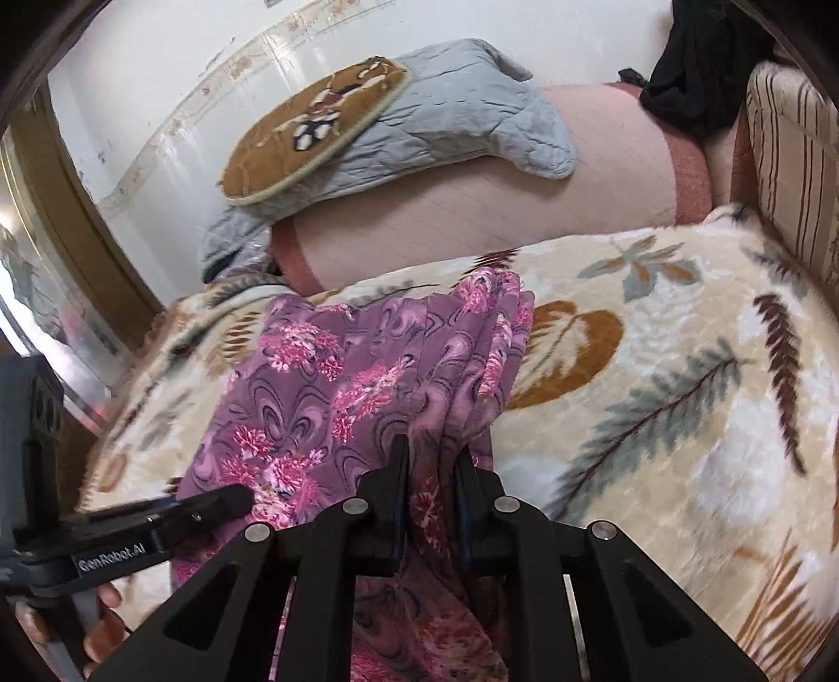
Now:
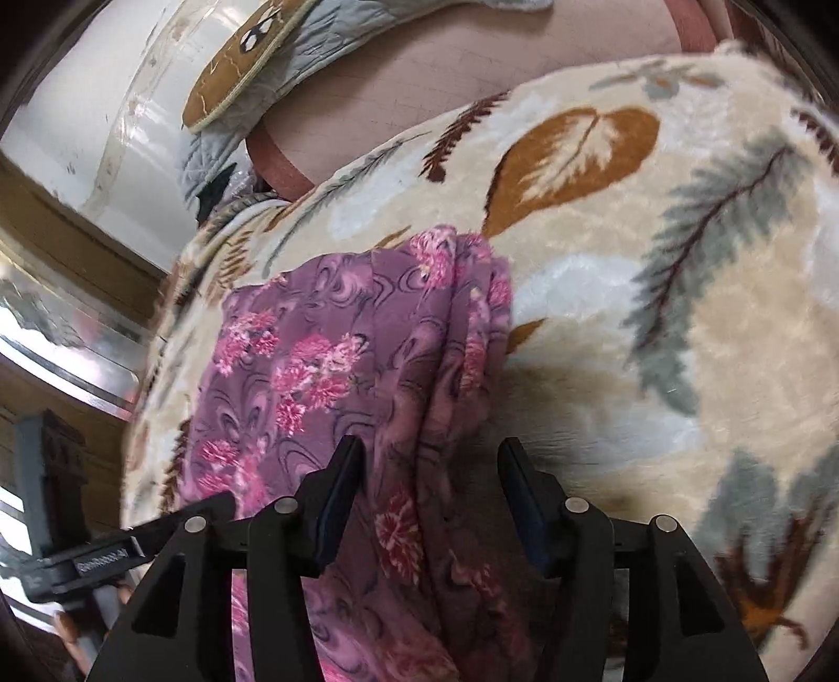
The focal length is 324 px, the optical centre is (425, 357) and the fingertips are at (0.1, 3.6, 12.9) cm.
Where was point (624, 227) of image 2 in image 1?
[561, 437]
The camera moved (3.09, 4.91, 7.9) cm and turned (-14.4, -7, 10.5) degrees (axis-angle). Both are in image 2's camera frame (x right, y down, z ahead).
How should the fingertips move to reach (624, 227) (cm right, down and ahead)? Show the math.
In image 1: (561, 437)
Lens distortion: too large to triangulate
Estimated depth ≈ 13.3 cm
Right of the camera ≈ 10.2 cm
Down from the camera ≈ -6.6 cm
From the fingertips = (right, down, depth) - fingertips = (10.2, -6.6, 13.3) - (0.1, 3.6, 12.9) = (10.1, -10.2, 0.4) cm
Between the fingers? no
